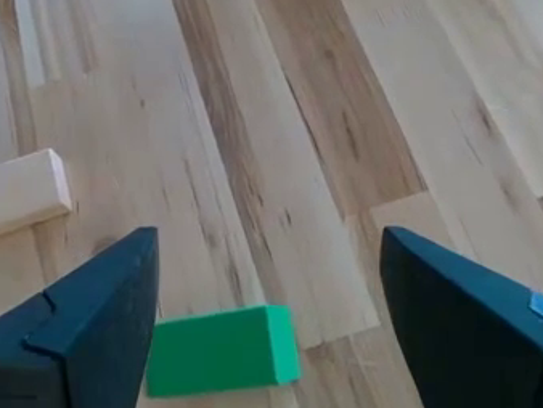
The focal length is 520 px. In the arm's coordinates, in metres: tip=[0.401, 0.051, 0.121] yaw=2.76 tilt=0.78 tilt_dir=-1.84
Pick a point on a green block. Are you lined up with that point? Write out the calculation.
Green block: pixel (225, 350)
Where the gripper would land if it went straight down: (286, 316)
Error right in the picture ≈ -0.025 m
Error up in the picture ≈ -0.013 m
Picture right, in the arm's axes = (cos(yaw), sin(yaw)) = (cos(2.76), sin(2.76)) = (-0.928, 0.372)
Picture up, in the arm's axes = (-sin(yaw), cos(yaw)) = (-0.372, -0.928)
Move = error right * picture right + error up * picture up = -0.025 * (-0.928, 0.372) + (-0.013) * (-0.372, -0.928) = (0.028, 0.003) m
New position = tip + move = (0.401, 0.051) + (0.028, 0.003) = (0.429, 0.054) m
Distance to move = sqrt(0.028^2 + 0.003^2) = 0.028 m
Lined up (within 0.02 m)? 0.028 >= 0.02, so no
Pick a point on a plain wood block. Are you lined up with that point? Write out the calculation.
Plain wood block: pixel (8, 196)
Where the gripper would land if it went straight down: (286, 316)
Error right in the picture ≈ -0.127 m
Error up in the picture ≈ 0.055 m
Picture right, in the arm's axes = (cos(yaw), sin(yaw)) = (cos(2.76), sin(2.76)) = (-0.928, 0.372)
Picture up, in the arm's axes = (-sin(yaw), cos(yaw)) = (-0.372, -0.928)
Move = error right * picture right + error up * picture up = -0.127 * (-0.928, 0.372) + 0.055 * (-0.372, -0.928) = (0.097, -0.098) m
New position = tip + move = (0.401, 0.051) + (0.097, -0.098) = (0.498, -0.047) m
Distance to move = sqrt(0.097^2 + (-0.098)^2) = 0.138 m
Lined up (within 0.02 m)? 0.138 >= 0.02, so no
